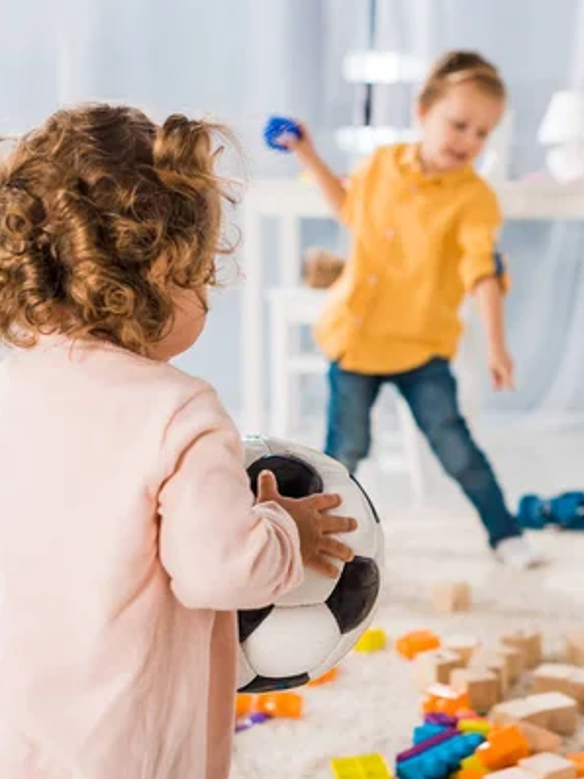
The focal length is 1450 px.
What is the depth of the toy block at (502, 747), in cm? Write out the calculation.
Opposite edges: (480, 762), (523, 733)
True span ≈ 5.6 cm
Span in pixels = √((523 - 480)² + (762 - 733)²) = 52 px
Distance from the camera = focal length · true span / span in pixels = 1450 · 5.6 / 52 = 156.2 cm
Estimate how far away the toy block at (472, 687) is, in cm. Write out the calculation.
Opposite edges: (449, 684), (501, 685)
True span ≈ 6.2 cm
Span in pixels = √((501 - 449)² + (685 - 684)²) = 52 px
Distance from the camera = focal length · true span / span in pixels = 1450 · 6.2 / 52 = 172.9 cm
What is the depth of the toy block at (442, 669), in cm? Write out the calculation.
Opposite edges: (414, 674), (465, 661)
True span ≈ 6.4 cm
Span in pixels = √((465 - 414)² + (674 - 661)²) = 53 px
Distance from the camera = focal length · true span / span in pixels = 1450 · 6.4 / 53 = 175.1 cm
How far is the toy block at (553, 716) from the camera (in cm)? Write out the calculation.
Opposite edges: (533, 712), (579, 712)
True span ≈ 5.4 cm
Span in pixels = 579 - 533 = 46 px
Distance from the camera = focal length · true span / span in pixels = 1450 · 5.4 / 46 = 170.2 cm
